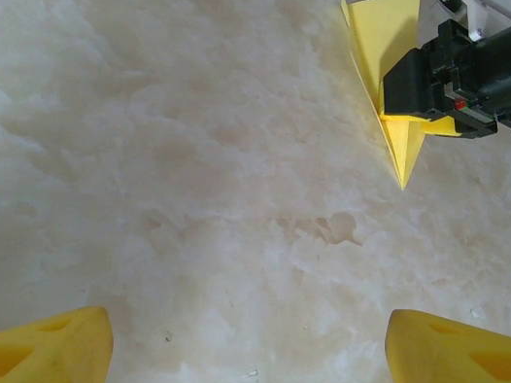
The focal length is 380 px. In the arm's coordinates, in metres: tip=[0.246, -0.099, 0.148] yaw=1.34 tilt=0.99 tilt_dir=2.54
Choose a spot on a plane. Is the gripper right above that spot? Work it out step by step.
Plane: pixel (384, 34)
Going straight down, the gripper lands at: (125, 347)
Error right in the picture: about 0.203 m
Error up in the picture: about 0.289 m
Picture right, in the arm's axes = (cos(yaw), sin(yaw)) = (cos(1.34), sin(1.34)) = (0.229, 0.973)
Picture up, in the arm's axes = (-sin(yaw), cos(yaw)) = (-0.973, 0.229)
Move = error right * picture right + error up * picture up = 0.203 * (0.229, 0.973) + 0.289 * (-0.973, 0.229) = (-0.235, 0.264) m
Goal = tip + move = (0.246, -0.099) + (-0.235, 0.264) = (0.011, 0.165) m
Length of the move = sqrt((-0.235)^2 + 0.264^2) = 0.353 m
Lined up (within 0.02 m)? 0.353 >= 0.02, so no
